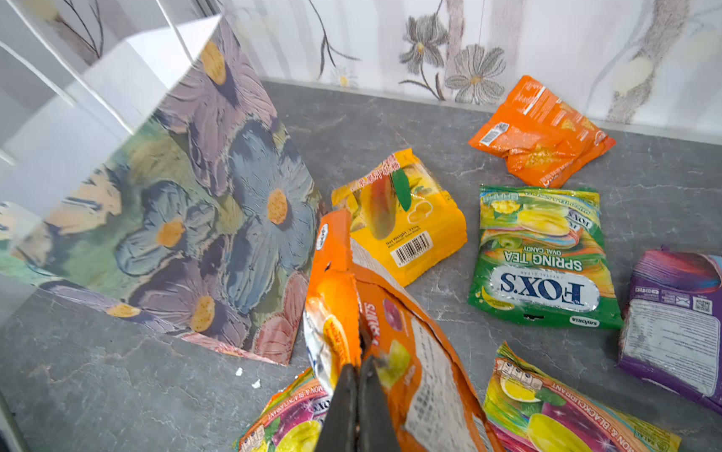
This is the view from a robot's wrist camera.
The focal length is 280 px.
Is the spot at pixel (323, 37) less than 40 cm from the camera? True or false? false
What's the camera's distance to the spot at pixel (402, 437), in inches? Looks like 3.3 in.
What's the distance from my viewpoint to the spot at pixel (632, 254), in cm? About 32.9 cm.
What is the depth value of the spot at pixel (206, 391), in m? Approximately 0.349 m.
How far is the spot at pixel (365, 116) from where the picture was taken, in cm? Estimated at 55.2 cm.
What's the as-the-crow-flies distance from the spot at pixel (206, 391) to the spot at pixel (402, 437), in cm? Around 36.1 cm.
